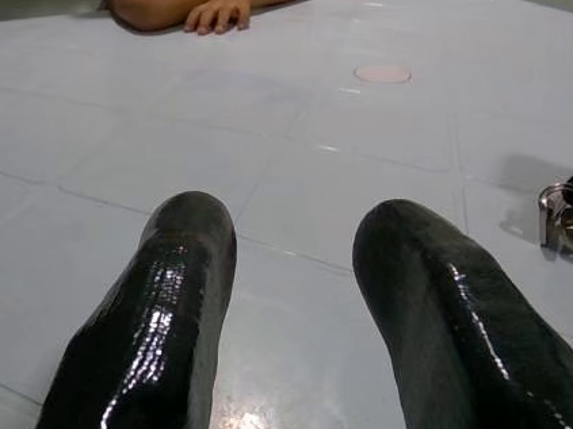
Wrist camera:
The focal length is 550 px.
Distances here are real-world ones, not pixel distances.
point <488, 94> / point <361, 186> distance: 191 millimetres
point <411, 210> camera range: 95 millimetres
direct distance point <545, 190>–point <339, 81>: 220 millimetres
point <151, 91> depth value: 439 millimetres
